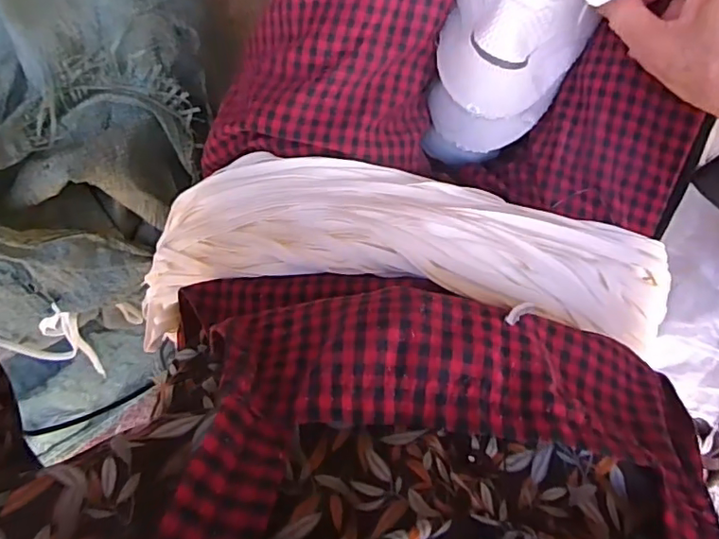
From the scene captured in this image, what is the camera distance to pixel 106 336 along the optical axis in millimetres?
720

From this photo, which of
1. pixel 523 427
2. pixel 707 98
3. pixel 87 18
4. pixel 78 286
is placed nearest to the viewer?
pixel 523 427

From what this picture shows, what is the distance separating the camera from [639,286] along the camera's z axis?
15.38 inches

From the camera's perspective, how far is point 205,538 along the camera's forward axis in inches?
6.86

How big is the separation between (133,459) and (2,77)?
459 millimetres

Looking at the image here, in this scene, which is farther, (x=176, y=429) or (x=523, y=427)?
(x=523, y=427)

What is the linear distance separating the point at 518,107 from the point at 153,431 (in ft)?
1.056

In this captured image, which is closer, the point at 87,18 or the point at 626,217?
the point at 626,217

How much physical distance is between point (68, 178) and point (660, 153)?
0.440m

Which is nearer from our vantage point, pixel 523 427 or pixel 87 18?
pixel 523 427

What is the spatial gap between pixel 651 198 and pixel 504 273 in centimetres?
13.4

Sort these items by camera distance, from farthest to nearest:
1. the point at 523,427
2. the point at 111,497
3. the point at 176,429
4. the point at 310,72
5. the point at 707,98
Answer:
the point at 310,72 → the point at 707,98 → the point at 523,427 → the point at 176,429 → the point at 111,497

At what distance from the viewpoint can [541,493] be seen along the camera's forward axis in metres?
0.235

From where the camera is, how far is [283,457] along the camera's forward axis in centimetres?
20.9

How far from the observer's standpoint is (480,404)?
24.2cm

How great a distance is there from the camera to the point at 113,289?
0.572 meters

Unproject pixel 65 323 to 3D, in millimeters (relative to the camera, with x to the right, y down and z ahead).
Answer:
(-318, 59, 596)

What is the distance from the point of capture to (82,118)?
468 mm

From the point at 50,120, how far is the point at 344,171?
0.879 ft

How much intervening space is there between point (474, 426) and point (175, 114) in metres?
0.382

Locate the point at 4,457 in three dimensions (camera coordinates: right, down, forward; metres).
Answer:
(-0.130, 0.069, 0.201)

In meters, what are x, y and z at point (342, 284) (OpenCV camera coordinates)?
(-0.010, 0.009, 0.343)

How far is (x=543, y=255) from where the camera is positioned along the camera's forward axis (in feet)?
1.153
